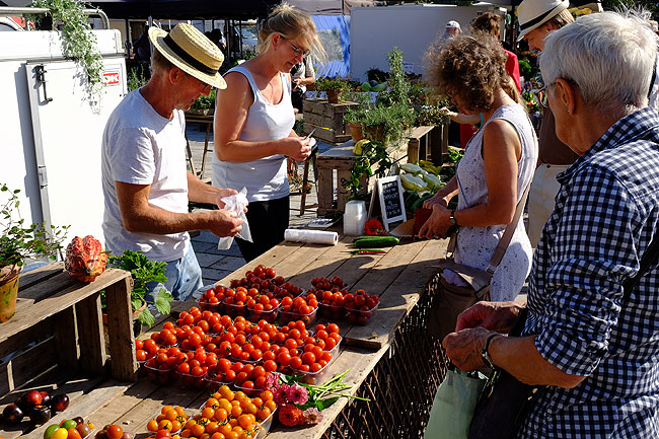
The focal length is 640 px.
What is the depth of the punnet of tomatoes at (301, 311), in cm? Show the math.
Endpoints: (279, 308), (318, 308)
Real size ≈ 16.1 cm
Apparent size = 318 − 279 = 39 px
Depth = focal length × real size / apparent size = 640 × 16.1 / 39 = 264.2 cm
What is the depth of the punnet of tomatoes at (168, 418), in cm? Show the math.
Endpoints: (148, 422), (186, 421)
Real size ≈ 11.4 cm
Apparent size = √((186 − 148)² + (422 − 421)²) = 38 px
Depth = focal length × real size / apparent size = 640 × 11.4 / 38 = 192.0 cm
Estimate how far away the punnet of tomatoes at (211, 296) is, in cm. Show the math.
Endpoints: (197, 298), (224, 298)
Real size ≈ 11.4 cm
Apparent size = 224 − 197 = 27 px
Depth = focal length × real size / apparent size = 640 × 11.4 / 27 = 270.2 cm
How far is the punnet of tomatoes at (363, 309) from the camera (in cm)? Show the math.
Endpoints: (343, 307), (377, 307)
Real size ≈ 14.5 cm
Apparent size = 377 − 343 = 34 px
Depth = focal length × real size / apparent size = 640 × 14.5 / 34 = 272.9 cm
